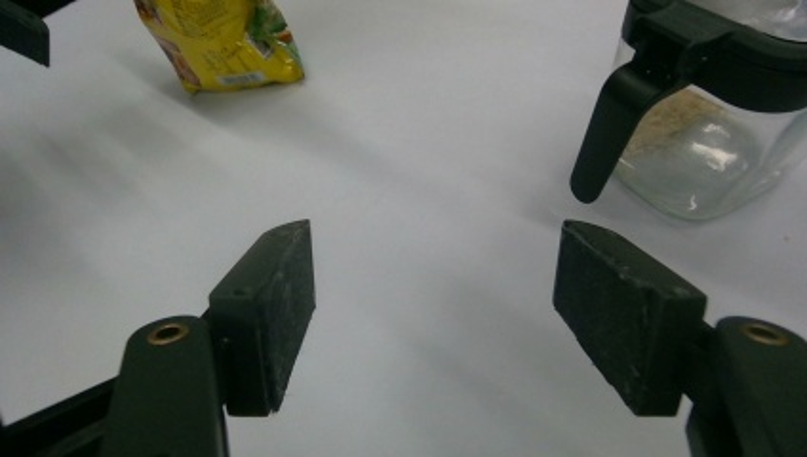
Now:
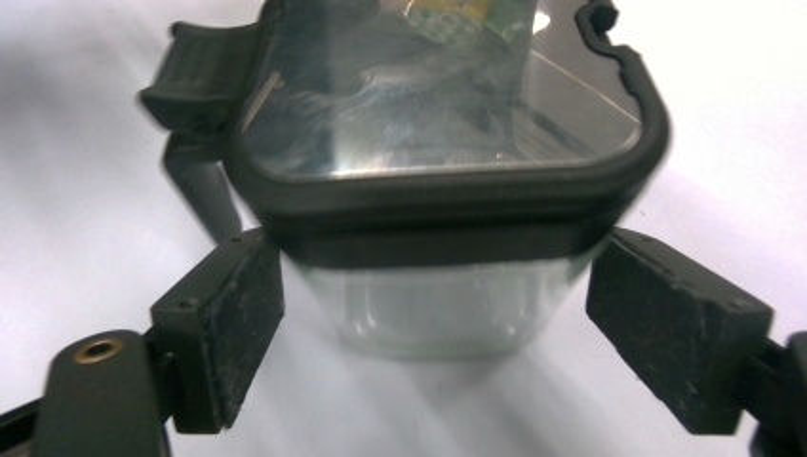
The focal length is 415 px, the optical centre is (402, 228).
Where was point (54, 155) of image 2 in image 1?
out of view
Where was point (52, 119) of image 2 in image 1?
out of view
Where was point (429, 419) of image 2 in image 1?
hidden
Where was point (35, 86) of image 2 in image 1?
out of view
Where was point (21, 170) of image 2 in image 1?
out of view
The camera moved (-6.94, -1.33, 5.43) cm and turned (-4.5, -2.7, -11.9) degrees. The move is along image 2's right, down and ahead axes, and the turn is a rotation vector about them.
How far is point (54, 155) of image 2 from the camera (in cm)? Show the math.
Match in image 1: out of view, so can't triangulate
Estimated depth ~ 20.0 cm
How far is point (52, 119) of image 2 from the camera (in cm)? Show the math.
Match in image 1: out of view, so can't triangulate
Estimated depth ~ 21.3 cm
